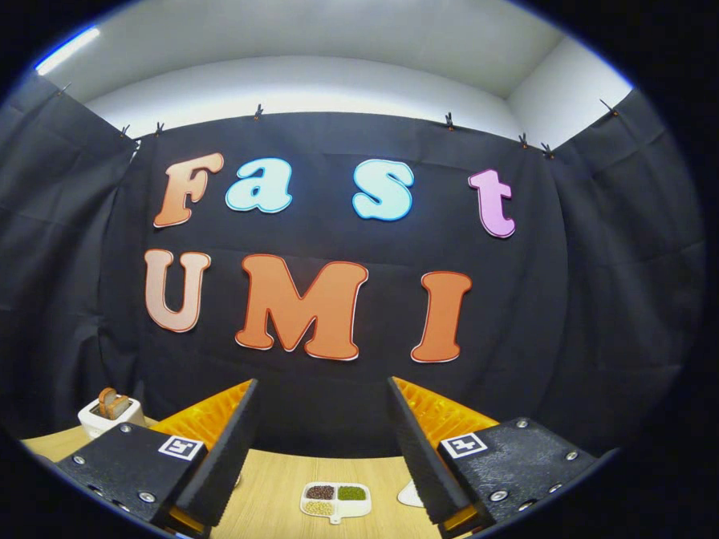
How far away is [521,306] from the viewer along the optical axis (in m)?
0.73

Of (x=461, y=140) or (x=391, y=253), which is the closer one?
(x=391, y=253)

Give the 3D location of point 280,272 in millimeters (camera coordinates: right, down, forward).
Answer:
(-218, 9, 706)

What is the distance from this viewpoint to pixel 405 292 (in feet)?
2.36

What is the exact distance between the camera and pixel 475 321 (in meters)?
0.71

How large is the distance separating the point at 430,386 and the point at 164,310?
34.15 inches

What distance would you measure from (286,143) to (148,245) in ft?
2.14

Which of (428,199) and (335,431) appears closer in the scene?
(335,431)

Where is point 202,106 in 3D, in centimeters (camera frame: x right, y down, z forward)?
(-73.6, -95.0, 88.0)

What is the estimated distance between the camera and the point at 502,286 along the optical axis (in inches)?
29.20

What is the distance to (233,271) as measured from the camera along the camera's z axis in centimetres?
70.4

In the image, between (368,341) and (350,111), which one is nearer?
(368,341)

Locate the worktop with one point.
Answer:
(271,494)

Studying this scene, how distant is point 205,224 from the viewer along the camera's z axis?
73.4cm

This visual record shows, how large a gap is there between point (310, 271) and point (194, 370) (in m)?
0.51

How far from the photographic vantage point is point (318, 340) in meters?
0.68

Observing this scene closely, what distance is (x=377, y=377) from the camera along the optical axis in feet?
2.19

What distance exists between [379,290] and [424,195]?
377 millimetres
